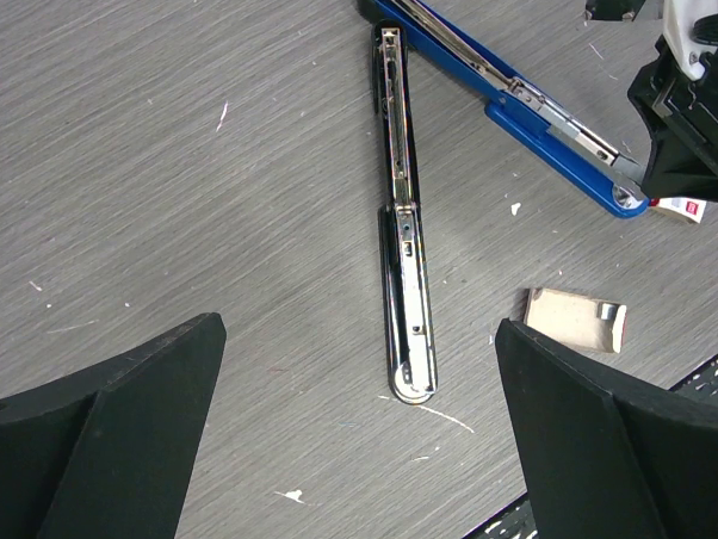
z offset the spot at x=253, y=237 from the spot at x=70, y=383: 10.6 inches
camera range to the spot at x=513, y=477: 14.2 inches
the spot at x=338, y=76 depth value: 14.6 inches
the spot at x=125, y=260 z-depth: 13.8 inches
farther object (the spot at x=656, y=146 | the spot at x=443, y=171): the spot at x=443, y=171
